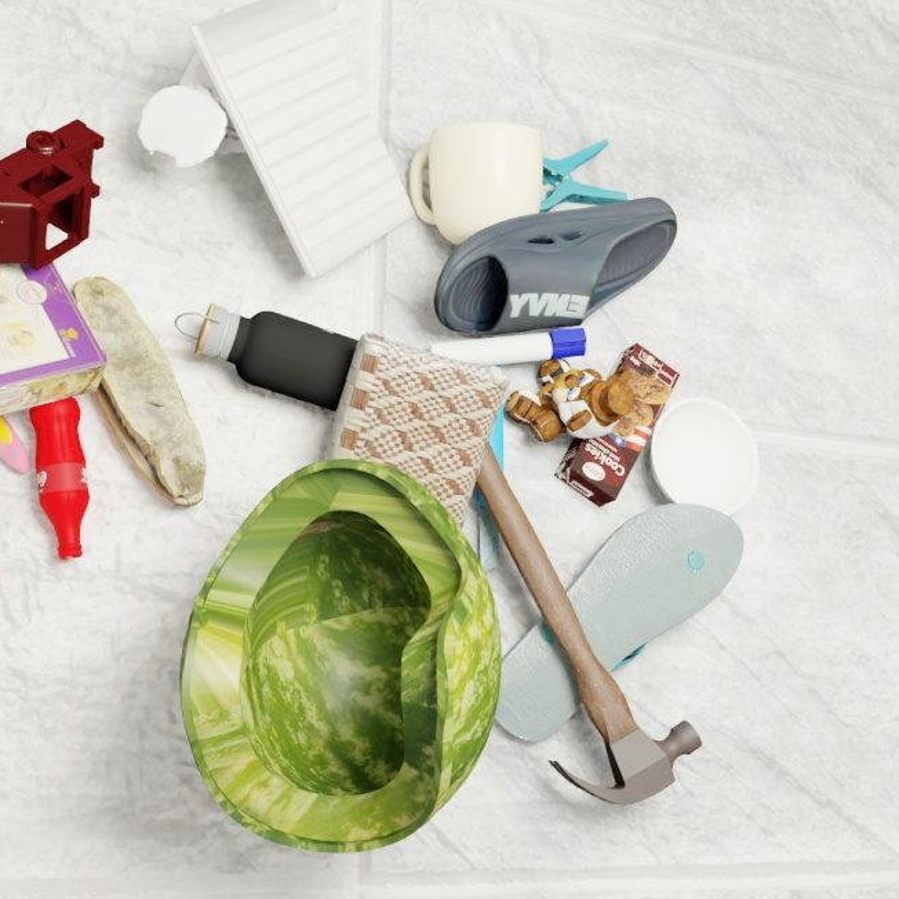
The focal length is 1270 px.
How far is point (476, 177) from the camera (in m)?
1.046
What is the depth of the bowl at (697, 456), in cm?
114.2
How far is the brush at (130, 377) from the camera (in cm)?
96.4
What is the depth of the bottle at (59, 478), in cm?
93.0
